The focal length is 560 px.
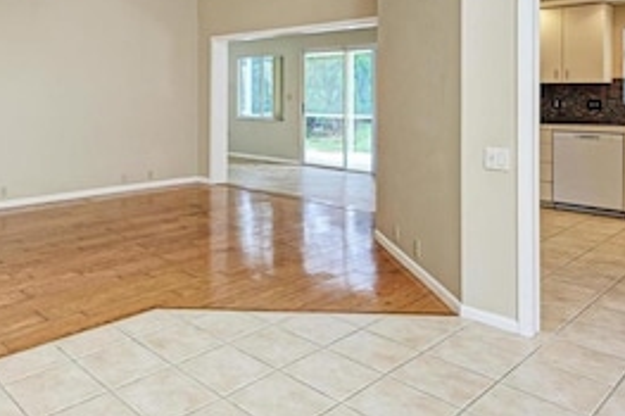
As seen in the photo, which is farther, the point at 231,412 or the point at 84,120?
the point at 84,120

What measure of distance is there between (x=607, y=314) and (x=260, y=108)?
7503 mm

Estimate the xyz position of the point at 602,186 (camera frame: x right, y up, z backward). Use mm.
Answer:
(2842, 328, -6593)

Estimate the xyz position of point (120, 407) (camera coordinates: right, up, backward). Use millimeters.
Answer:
(-830, -810, -2455)

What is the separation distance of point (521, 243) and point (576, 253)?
2.09 meters

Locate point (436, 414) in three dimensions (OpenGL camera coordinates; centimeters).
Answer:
(44, -79, -266)

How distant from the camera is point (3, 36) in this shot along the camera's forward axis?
5.35m

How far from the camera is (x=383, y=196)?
201 inches

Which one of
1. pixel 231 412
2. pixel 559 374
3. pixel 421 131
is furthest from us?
pixel 421 131

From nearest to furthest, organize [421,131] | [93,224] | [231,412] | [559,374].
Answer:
[231,412], [559,374], [421,131], [93,224]

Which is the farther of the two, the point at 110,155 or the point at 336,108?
the point at 336,108

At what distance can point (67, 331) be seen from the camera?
3.08m

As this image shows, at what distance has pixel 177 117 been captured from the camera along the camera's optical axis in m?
7.40

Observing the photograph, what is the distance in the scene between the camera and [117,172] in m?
6.80

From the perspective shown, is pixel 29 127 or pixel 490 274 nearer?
pixel 490 274

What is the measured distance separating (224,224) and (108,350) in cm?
277

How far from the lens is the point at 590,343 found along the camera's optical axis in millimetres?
3490

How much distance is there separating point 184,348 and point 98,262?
160cm

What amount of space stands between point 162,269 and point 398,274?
1.68 metres

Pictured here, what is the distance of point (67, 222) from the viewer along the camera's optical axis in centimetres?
536

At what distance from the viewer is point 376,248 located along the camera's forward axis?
16.5ft

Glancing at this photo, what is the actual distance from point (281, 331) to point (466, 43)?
1915mm

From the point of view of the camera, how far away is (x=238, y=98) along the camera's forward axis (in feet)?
35.4
